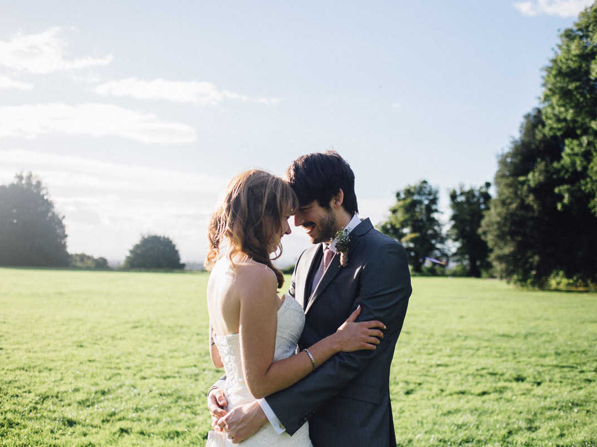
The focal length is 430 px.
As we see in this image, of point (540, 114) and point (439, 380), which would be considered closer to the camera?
point (439, 380)

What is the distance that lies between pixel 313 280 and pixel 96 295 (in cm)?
2337

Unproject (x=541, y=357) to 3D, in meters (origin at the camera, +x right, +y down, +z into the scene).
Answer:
(6.10, 3.38, 10.71)

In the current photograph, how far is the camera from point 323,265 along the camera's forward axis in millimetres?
3137

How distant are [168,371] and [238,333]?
302 inches

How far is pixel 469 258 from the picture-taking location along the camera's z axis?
64492mm

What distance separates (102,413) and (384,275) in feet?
19.6

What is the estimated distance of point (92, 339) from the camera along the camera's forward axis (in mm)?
12180

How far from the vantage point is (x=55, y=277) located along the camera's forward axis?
37110 millimetres

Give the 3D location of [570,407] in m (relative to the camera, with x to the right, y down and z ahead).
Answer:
(4.58, 3.11, 7.16)

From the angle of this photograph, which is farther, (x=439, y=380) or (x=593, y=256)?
(x=593, y=256)

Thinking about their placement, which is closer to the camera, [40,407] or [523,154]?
[40,407]

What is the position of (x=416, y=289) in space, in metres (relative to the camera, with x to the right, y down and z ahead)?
(9.28, 5.17, 33.79)

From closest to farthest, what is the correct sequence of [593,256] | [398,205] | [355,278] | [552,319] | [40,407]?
[355,278]
[40,407]
[552,319]
[593,256]
[398,205]

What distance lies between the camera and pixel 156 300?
871 inches

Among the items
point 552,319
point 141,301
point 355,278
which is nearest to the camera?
point 355,278

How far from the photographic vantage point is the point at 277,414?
7.68 feet

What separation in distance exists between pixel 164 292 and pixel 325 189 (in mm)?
25794

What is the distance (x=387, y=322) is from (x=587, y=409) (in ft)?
21.8

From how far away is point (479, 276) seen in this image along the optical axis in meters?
62.3

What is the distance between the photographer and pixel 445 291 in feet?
101

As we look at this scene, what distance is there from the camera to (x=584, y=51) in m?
25.3

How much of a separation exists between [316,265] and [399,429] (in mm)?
4384
